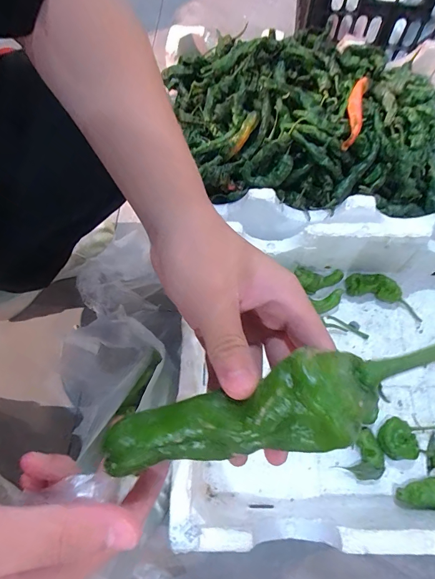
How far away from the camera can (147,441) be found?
169 millimetres

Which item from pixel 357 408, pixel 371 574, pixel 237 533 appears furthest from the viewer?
pixel 371 574

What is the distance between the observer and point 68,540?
13.1 cm

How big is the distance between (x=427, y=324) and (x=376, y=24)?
59.9cm

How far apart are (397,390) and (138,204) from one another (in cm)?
54.7

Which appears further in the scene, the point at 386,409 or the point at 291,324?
the point at 386,409

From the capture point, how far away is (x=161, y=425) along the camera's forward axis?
17.2 centimetres

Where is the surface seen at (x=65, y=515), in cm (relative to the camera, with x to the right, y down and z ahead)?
(-6.0, 9.0, 13.6)

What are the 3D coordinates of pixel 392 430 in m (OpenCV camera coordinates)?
(0.276, 0.224, 0.524)

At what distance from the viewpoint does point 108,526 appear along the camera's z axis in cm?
13.9

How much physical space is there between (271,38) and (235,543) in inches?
32.12

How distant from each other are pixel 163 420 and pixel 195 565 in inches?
19.40

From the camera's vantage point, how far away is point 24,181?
1.391ft

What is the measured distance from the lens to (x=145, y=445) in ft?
0.551

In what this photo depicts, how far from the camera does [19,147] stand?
40.3cm

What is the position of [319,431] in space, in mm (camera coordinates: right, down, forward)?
(46, 64, 150)

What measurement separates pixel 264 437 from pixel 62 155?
0.385m

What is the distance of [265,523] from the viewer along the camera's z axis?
43.9 cm

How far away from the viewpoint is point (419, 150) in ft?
2.025

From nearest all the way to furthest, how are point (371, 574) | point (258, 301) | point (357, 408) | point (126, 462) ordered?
1. point (357, 408)
2. point (126, 462)
3. point (258, 301)
4. point (371, 574)

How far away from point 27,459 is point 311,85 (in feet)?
2.308

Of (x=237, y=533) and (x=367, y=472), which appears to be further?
(x=367, y=472)

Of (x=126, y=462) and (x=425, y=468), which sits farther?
(x=425, y=468)
